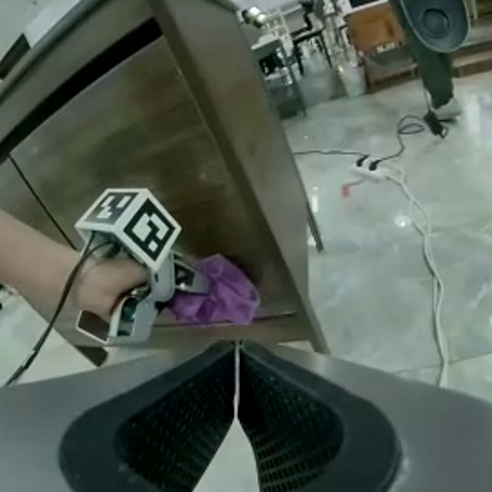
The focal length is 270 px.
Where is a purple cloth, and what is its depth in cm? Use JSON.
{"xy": [231, 296], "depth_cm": 39.6}
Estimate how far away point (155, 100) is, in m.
0.304
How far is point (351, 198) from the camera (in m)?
1.041
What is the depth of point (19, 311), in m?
1.511
